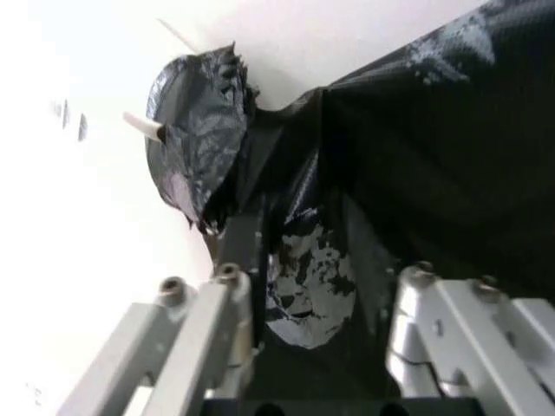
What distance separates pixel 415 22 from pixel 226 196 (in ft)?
0.361

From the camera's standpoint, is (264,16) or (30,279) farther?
(30,279)

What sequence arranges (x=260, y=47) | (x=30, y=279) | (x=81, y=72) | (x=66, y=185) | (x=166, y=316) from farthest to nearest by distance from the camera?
(x=30, y=279)
(x=66, y=185)
(x=81, y=72)
(x=260, y=47)
(x=166, y=316)

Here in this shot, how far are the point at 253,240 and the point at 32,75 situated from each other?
0.195 meters

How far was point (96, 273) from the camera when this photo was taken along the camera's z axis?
243 mm

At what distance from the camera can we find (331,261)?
0.137 metres

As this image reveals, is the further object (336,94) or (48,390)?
(48,390)

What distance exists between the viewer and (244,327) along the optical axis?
0.090 m

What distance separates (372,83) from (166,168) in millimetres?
103

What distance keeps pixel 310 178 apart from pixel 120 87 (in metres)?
0.136

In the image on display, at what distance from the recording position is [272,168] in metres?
0.128

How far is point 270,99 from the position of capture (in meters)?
0.162

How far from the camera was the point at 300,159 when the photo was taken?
0.129 metres

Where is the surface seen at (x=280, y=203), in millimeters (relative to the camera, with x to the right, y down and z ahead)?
(2, -2, 130)

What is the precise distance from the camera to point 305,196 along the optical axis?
0.421 feet

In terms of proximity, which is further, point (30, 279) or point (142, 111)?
point (30, 279)

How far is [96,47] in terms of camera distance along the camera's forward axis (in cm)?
17.5

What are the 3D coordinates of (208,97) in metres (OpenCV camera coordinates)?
(-0.031, -0.039, 0.131)

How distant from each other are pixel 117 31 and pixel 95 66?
2.5cm

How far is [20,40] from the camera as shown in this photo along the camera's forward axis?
184 millimetres

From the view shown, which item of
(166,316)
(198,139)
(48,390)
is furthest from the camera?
(48,390)

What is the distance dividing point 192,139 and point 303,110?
0.170 ft

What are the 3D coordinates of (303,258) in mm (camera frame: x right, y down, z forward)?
(14, 18, 134)
